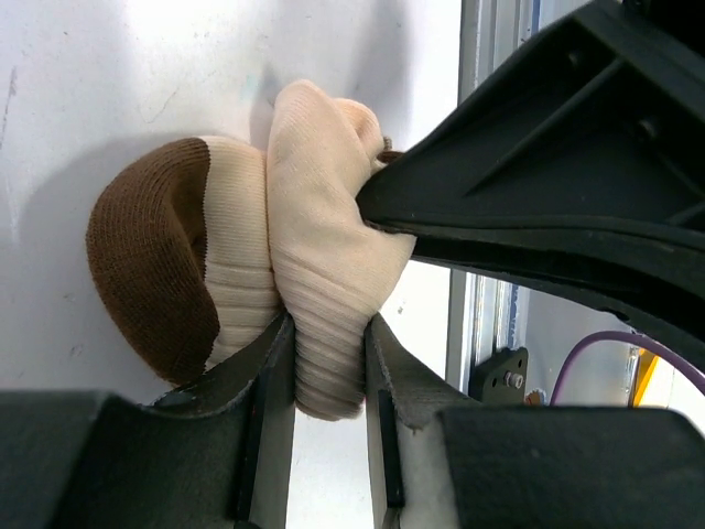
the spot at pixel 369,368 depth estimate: 12.0 cm
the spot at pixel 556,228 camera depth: 10.0 cm
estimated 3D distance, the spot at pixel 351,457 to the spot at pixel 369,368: 10.6 cm
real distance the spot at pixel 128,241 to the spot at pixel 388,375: 6.6 cm
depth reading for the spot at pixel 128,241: 9.9 cm
